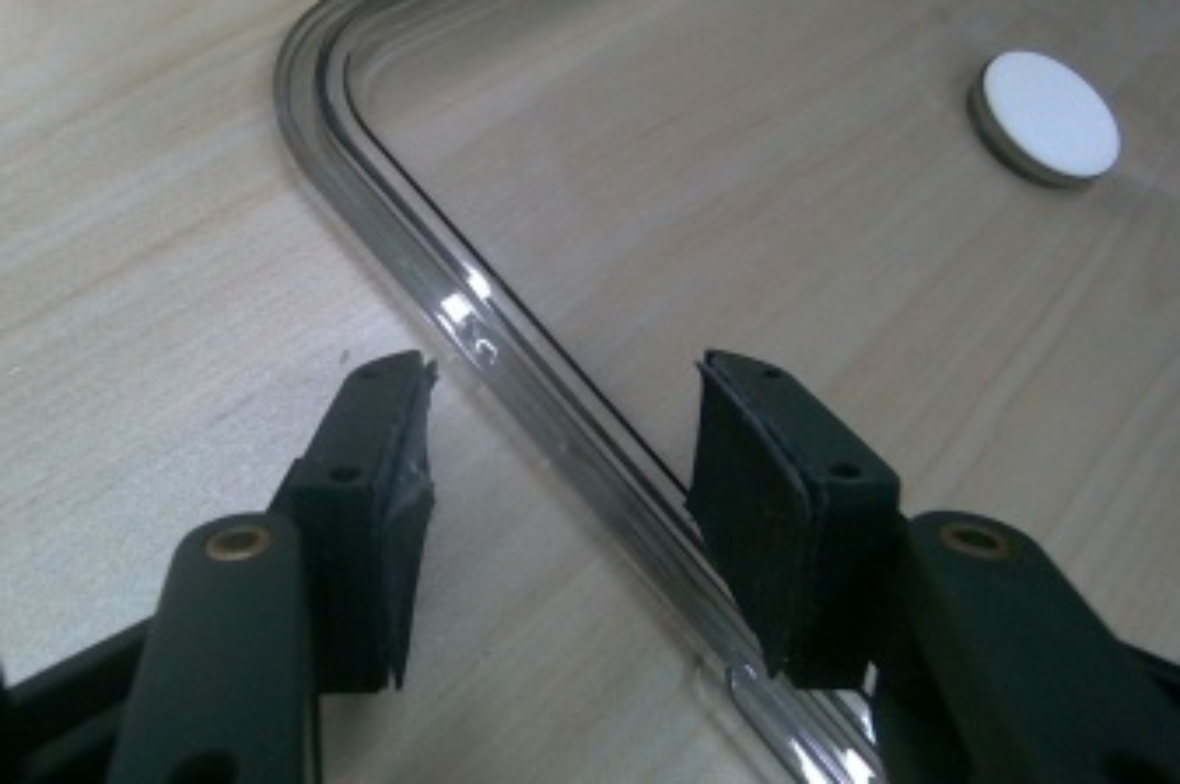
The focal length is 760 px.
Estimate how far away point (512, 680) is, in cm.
10.6
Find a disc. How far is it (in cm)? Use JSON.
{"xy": [1048, 113], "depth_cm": 17.7}
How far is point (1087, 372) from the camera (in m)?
0.156
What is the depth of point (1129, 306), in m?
0.167
